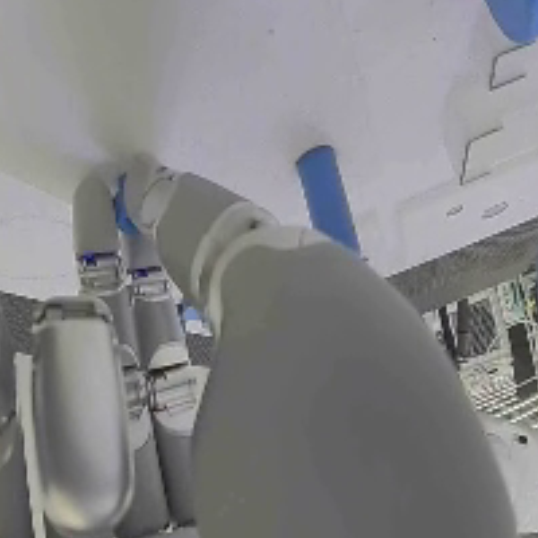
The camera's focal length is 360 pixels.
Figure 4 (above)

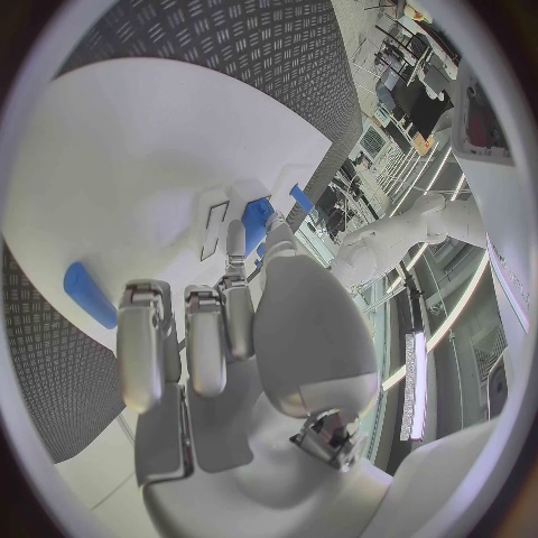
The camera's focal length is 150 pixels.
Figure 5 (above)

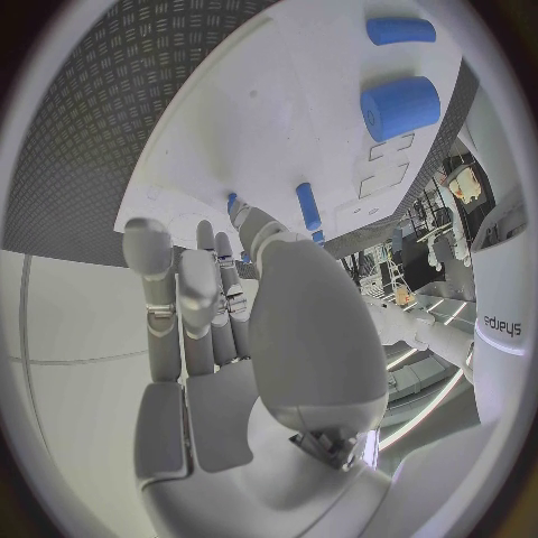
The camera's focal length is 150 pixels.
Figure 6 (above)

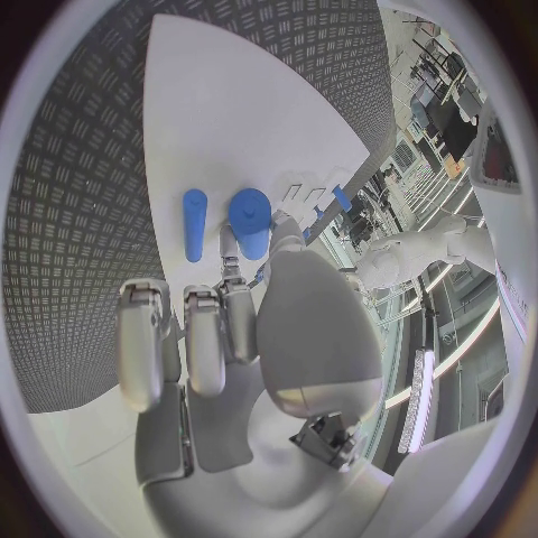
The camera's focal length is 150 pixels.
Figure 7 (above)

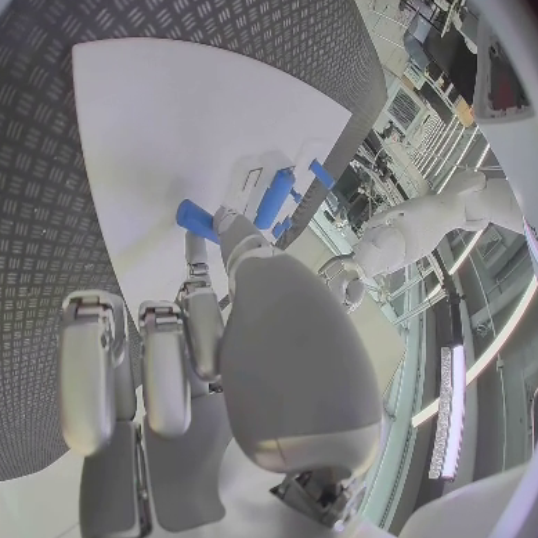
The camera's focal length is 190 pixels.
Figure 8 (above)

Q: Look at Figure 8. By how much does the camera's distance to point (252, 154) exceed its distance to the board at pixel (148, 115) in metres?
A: approximately 0.089 m
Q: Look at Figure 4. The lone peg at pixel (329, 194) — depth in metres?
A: approximately 0.138 m
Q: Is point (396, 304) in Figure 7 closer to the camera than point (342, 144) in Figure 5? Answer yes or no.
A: no
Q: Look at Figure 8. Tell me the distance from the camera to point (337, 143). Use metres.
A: approximately 0.347 m
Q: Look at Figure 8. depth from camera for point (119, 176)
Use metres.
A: approximately 0.072 m
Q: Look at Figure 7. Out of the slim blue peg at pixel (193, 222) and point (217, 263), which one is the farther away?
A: point (217, 263)
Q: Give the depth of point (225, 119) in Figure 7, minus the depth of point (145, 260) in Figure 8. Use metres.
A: -0.067 m
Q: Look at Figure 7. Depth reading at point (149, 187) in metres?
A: approximately 0.062 m
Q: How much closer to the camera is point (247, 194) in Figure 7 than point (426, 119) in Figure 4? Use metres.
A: 0.043 m
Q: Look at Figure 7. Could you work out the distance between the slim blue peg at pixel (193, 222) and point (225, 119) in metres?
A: approximately 0.050 m
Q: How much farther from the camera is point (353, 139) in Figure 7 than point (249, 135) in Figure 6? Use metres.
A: 0.059 m
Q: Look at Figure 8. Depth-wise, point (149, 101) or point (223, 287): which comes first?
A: point (149, 101)
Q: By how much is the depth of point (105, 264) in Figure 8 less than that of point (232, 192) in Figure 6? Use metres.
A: 0.056 m
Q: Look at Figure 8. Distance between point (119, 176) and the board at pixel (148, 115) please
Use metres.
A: approximately 0.030 m
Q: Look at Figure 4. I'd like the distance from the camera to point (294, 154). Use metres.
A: approximately 0.162 m
